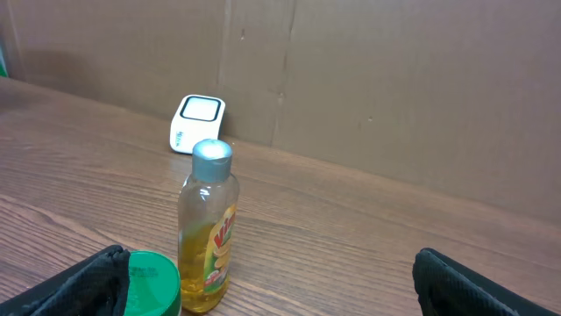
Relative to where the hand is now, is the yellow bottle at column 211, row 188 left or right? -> Confirmed: left.
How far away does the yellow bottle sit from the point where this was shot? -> I'd estimate 8.8 inches.
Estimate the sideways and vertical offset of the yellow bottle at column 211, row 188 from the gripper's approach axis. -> Move 2.1 inches left and 1.7 inches down.
